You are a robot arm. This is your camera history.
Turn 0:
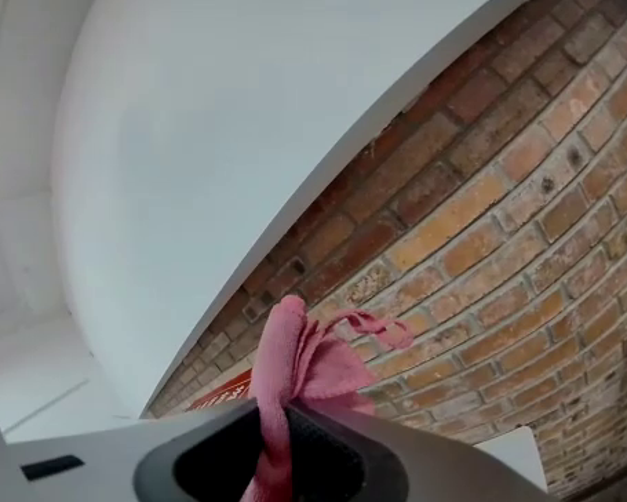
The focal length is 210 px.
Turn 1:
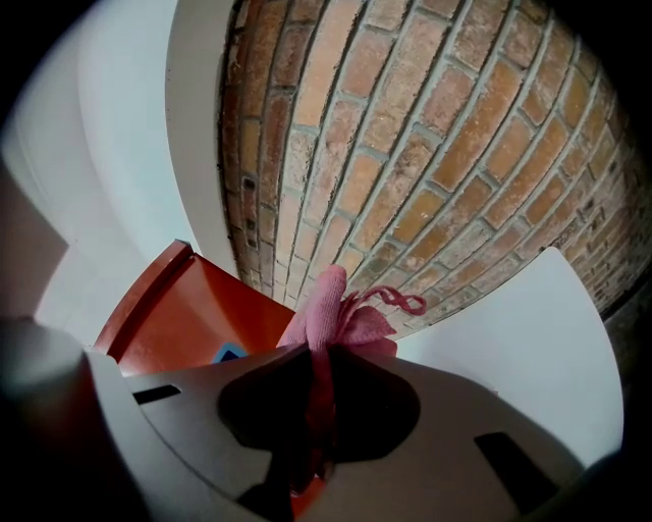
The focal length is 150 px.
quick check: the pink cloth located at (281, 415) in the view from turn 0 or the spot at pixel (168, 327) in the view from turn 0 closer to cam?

pink cloth located at (281, 415) in the view from turn 0

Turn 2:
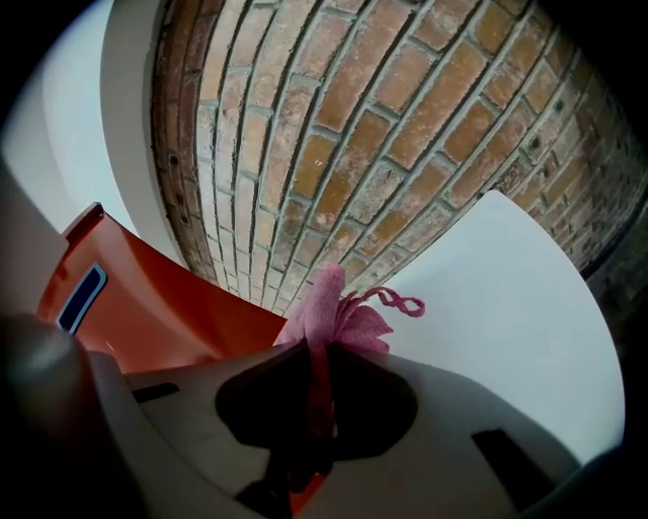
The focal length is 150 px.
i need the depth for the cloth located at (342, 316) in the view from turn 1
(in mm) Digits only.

105

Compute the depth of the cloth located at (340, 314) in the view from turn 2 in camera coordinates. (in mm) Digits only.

108

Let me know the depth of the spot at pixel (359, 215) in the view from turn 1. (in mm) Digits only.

282

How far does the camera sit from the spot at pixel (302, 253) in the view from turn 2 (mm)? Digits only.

388

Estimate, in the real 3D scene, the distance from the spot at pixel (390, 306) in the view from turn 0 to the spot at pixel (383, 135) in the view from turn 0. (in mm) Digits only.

301

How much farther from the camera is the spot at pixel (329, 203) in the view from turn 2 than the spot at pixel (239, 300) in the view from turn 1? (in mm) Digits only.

142

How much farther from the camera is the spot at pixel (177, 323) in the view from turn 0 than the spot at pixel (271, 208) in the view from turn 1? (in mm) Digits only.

87

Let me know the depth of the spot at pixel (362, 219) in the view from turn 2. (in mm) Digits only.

280

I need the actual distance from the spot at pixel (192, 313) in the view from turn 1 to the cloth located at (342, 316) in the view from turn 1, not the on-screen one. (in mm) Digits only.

129

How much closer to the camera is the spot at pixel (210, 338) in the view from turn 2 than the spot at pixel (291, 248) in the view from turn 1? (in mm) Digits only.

315

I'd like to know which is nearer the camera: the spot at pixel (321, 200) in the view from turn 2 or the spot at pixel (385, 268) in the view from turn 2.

spot at pixel (321, 200) in the view from turn 2

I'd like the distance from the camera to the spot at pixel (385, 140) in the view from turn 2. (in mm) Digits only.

174

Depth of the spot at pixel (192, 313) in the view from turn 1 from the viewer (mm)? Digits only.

109

